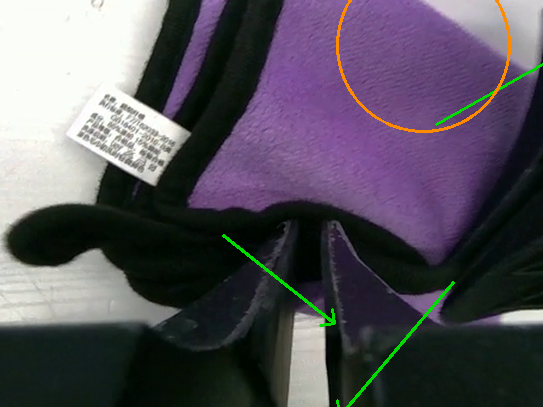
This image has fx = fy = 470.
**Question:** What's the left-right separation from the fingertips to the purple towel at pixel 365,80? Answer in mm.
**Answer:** Right 19 mm.

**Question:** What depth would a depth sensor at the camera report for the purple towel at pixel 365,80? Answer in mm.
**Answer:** Approx. 169 mm.

